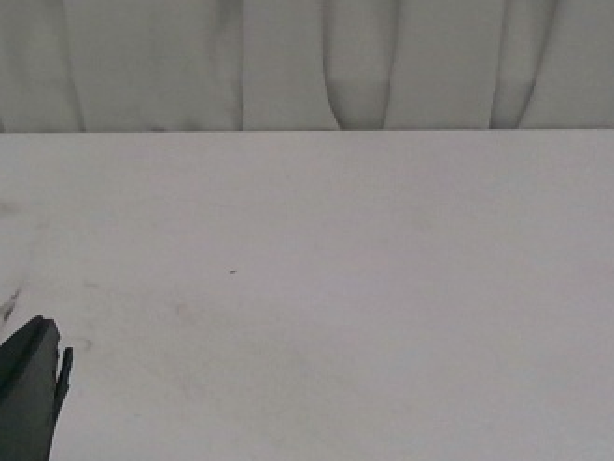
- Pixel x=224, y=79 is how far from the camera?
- Roughly 54.3 cm from the viewpoint.
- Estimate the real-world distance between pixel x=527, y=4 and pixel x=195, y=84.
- ~26.0 cm
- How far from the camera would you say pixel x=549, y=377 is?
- Approximately 45.2 cm.
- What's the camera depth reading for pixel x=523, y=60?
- About 57.7 cm from the camera.
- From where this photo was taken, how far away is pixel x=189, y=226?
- It's roughly 56.4 cm from the lens.
